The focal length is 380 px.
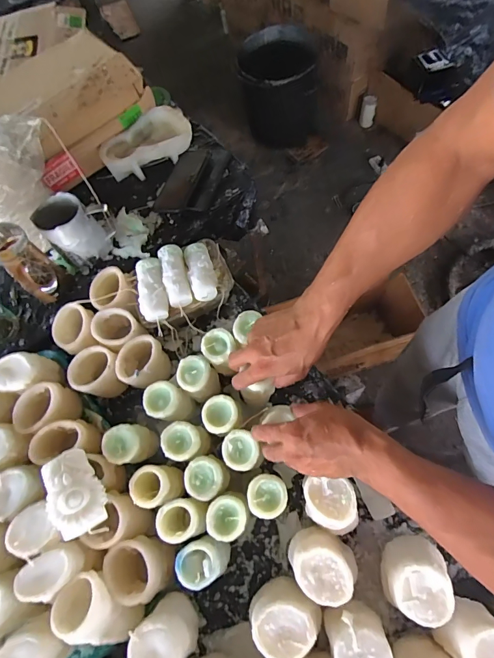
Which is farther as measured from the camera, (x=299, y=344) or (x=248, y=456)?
(x=248, y=456)

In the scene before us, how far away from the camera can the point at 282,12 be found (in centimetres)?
157.3

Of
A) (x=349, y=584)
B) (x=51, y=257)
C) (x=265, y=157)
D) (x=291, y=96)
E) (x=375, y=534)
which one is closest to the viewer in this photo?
(x=349, y=584)

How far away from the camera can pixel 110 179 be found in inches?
30.45

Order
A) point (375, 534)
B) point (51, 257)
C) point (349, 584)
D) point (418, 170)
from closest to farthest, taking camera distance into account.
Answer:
point (418, 170), point (349, 584), point (375, 534), point (51, 257)

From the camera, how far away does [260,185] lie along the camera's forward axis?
1.643 m

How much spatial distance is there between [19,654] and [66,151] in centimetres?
74.3

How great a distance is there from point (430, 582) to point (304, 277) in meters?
1.085

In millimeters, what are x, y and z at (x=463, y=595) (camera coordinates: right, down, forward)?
(277, 341, 493)

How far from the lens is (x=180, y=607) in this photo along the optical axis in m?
0.480

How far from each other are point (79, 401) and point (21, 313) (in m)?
0.208

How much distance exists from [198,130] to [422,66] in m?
1.108

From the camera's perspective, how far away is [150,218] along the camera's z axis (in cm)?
71.8

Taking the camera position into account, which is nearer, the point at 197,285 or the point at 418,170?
the point at 418,170

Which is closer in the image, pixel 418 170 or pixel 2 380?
pixel 418 170

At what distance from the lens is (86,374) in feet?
1.987

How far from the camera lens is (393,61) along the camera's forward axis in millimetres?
1505

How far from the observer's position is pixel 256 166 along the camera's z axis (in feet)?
5.482

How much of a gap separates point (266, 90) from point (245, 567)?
4.918 feet

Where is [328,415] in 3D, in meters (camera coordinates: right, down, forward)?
(0.094, 0.099, 0.440)

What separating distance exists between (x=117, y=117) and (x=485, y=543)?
0.842m

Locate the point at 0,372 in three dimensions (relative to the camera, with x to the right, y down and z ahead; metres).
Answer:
(-0.367, 0.064, 0.573)

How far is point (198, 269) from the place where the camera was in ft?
1.978
